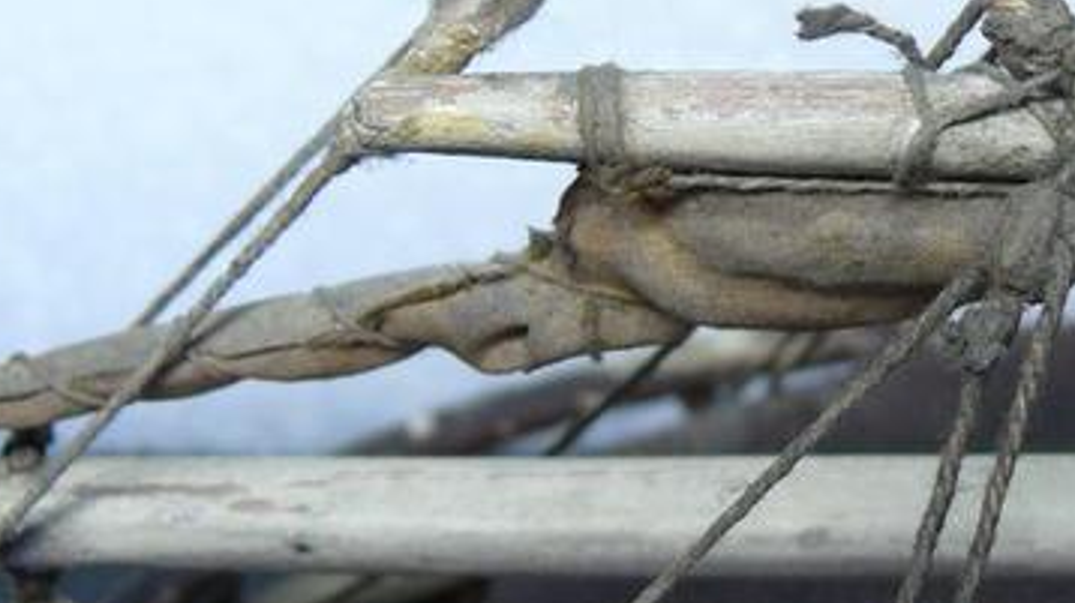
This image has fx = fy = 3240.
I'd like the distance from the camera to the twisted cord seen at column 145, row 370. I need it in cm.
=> roughly 21.3 centimetres
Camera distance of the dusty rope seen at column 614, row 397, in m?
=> roughly 0.252 metres
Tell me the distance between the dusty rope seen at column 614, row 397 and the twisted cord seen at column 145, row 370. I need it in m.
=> roughly 0.047 metres
